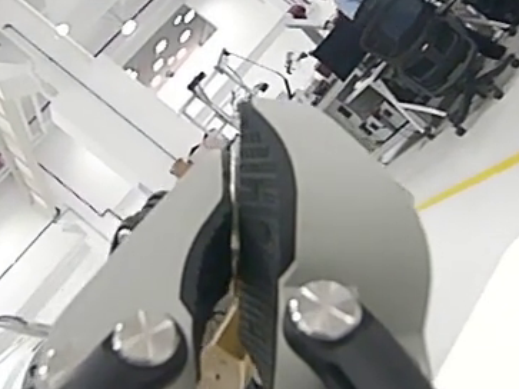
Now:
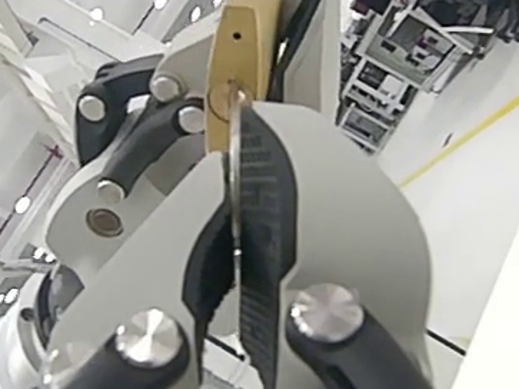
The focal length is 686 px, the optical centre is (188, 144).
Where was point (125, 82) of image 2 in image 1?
moved
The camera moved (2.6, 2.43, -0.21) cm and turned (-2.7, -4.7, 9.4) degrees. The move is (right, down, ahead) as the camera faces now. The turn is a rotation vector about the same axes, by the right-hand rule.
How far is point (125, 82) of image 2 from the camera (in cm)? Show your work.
Match in image 1: it moved, so can't triangulate
Estimated depth ≈ 29.6 cm
